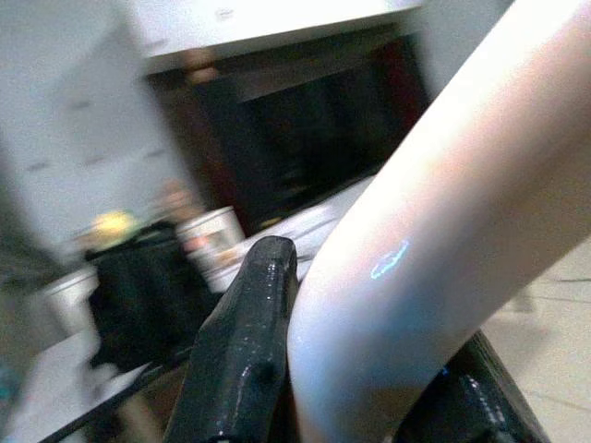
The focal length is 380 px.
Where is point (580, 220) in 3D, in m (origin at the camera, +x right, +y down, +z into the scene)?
(0.048, 0.000, 0.063)

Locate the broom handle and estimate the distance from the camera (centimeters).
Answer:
[443,232], 6.4 centimeters

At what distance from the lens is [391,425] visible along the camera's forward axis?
6.1cm

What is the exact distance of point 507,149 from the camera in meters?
0.060

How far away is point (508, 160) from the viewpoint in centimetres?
6.1

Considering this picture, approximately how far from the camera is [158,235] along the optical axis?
775 mm

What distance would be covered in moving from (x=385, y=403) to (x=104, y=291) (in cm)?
79.3

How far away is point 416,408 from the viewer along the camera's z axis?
6.2 cm

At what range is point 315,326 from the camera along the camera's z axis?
0.198 feet

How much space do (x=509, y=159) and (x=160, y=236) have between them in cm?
78.5

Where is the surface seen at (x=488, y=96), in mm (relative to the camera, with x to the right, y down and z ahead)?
(33, -21, 63)

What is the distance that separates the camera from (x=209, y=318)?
0.214ft

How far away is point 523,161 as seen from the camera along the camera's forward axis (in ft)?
0.197

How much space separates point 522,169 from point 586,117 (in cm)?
1.2

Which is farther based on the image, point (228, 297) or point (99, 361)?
point (99, 361)

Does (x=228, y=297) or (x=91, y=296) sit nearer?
(x=228, y=297)
